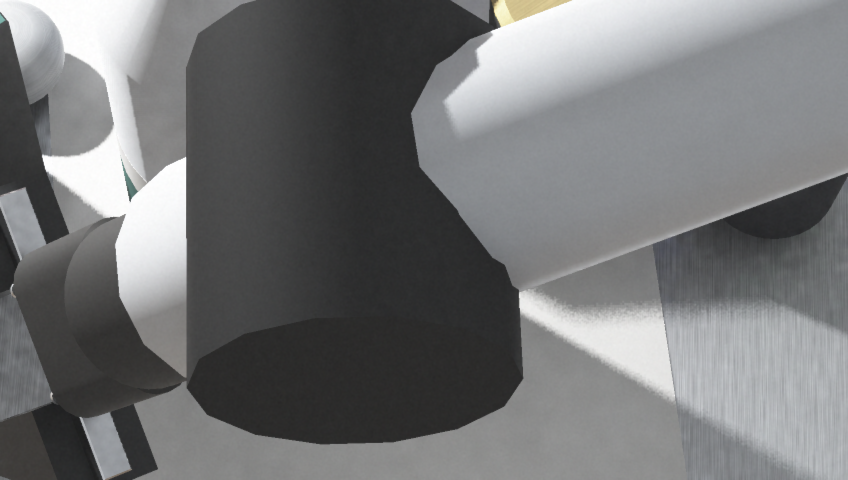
Operator: Can you tell how far the spot at (532, 347) is from the camera? Use centimetres. Answer in JSON.
Robot: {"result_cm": 119.9}
Operator: I want to know how far the spot at (445, 78) is from the spot at (532, 347). Use centimetres. Answer in JSON.
Robot: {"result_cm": 43.2}
Operator: From where the camera stands, is the spot at (495, 15) or the spot at (402, 334) closer? Answer in JSON.
Robot: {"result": "spot at (402, 334)"}
Operator: Depth to the spot at (581, 364), please. Use centimetres. Answer in JSON.
Robot: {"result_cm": 119.6}
Operator: So how far away from us is the spot at (711, 217) in this picture? Use centimetres. Answer in JSON.
Robot: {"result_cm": 78.4}
Operator: Kindly provide the distance between the spot at (495, 15) and the spot at (581, 364). Use centimetres. Answer in JSON.
Robot: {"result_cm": 14.5}
